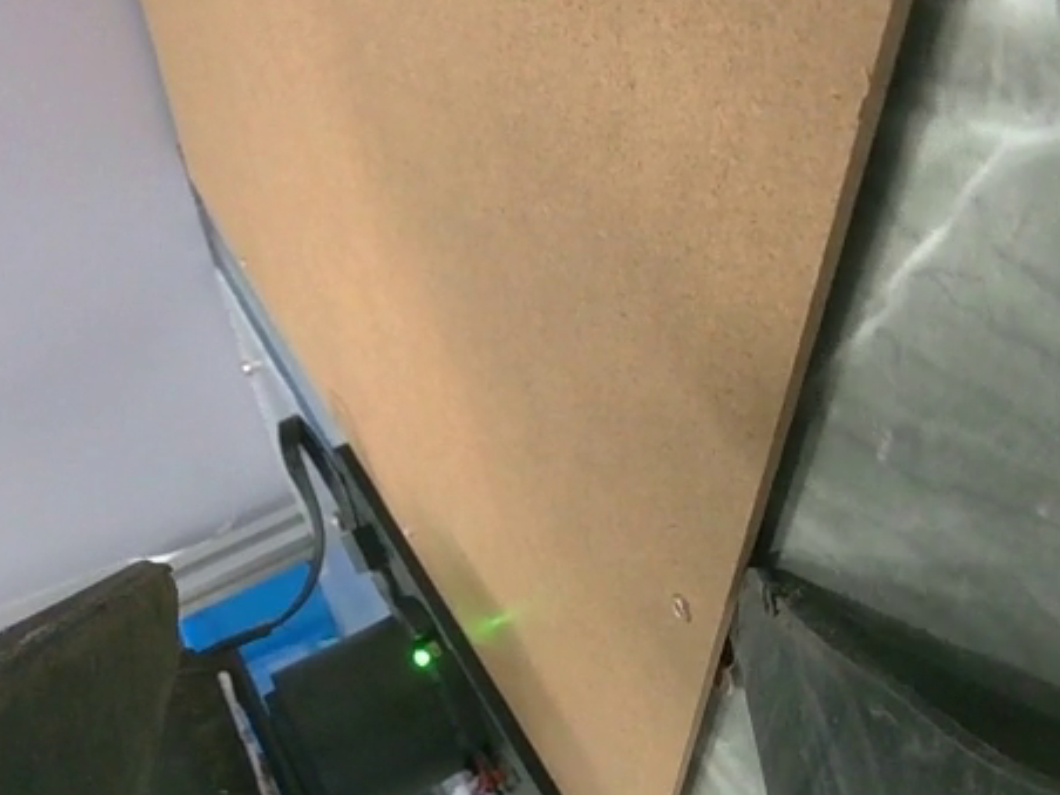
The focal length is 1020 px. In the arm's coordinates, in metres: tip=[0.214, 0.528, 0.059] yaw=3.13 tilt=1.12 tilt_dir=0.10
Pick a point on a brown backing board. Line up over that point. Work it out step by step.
Brown backing board: at (528, 99)
Spot straight below the gripper: (673, 486)
Gap right in the picture ≈ -0.049 m
Gap up in the picture ≈ 0.038 m
Picture right, in the arm's axes = (cos(yaw), sin(yaw)) = (cos(3.13), sin(3.13)) = (-1.000, 0.012)
Picture up, in the arm's axes = (-sin(yaw), cos(yaw)) = (-0.012, -1.000)
Move = gap right × picture right + gap up × picture up = -0.049 × (-1.000, 0.012) + 0.038 × (-0.012, -1.000) = (0.049, -0.039) m
Target = tip + move = (0.214, 0.528) + (0.049, -0.039) = (0.263, 0.489) m
Length of the move = √(0.049² + (-0.039)²) = 0.063 m
Lined up before moving (within 0.02 m)? 0.063 ≥ 0.02, so no
